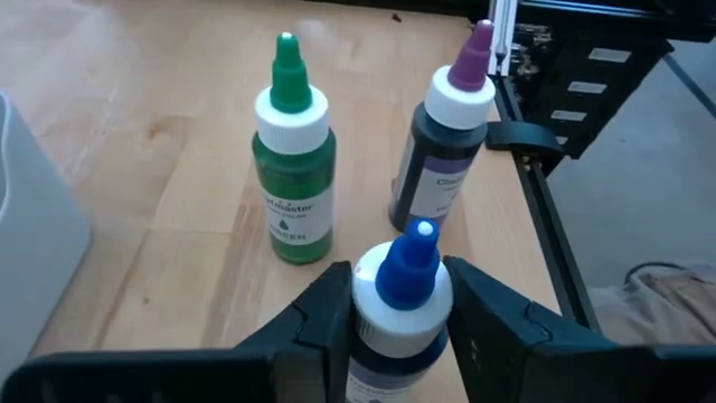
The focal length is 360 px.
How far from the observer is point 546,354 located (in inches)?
2.19

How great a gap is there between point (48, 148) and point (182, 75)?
0.114 m

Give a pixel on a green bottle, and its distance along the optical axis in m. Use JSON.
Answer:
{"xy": [293, 168], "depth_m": 0.145}

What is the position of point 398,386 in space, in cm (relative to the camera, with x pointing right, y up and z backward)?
(1.0, -5.0, -9.9)

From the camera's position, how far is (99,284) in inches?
7.44

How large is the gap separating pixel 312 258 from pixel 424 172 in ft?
0.250

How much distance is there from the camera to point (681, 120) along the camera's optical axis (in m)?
1.775

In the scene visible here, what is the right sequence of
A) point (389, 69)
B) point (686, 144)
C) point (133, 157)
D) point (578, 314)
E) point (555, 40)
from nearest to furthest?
point (578, 314) → point (133, 157) → point (389, 69) → point (555, 40) → point (686, 144)

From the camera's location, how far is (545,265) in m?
0.220

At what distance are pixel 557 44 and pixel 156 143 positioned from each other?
44.7cm

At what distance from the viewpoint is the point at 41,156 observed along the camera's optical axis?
0.160 meters

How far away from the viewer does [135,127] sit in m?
0.264

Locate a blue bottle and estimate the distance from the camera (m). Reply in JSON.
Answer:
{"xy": [399, 308], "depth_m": 0.086}

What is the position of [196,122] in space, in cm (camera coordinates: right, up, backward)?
(-12.5, 6.3, -27.3)

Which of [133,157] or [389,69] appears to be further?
[389,69]

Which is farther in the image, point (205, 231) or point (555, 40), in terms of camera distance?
point (555, 40)

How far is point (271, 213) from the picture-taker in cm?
17.4

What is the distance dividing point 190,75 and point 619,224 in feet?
4.819

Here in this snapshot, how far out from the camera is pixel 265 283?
0.197m
